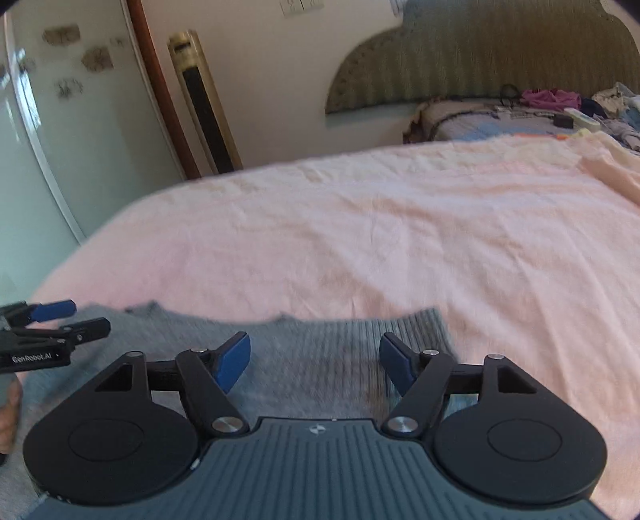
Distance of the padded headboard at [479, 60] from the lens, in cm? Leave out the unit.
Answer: 83
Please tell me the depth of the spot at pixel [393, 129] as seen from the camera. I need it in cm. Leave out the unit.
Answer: 112
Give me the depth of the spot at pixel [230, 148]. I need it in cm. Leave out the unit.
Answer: 111
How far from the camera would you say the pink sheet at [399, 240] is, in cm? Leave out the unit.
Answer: 26
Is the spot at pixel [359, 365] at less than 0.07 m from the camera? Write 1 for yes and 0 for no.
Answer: 0
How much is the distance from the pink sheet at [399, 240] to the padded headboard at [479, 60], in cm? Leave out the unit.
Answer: 114
